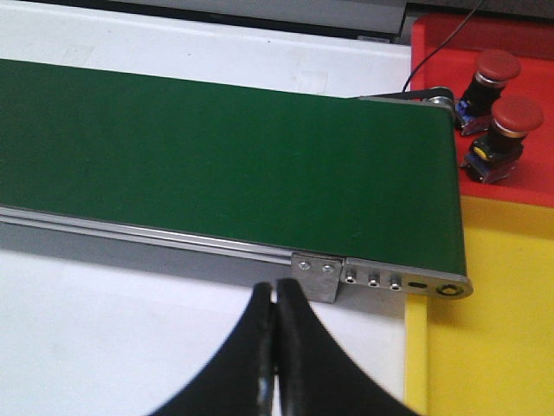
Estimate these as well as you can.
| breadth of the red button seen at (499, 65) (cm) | 3.6 |
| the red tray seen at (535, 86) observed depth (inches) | 18.4 |
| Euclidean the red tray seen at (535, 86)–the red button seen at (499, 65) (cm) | 13.1 |
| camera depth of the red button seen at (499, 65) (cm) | 37.3 |
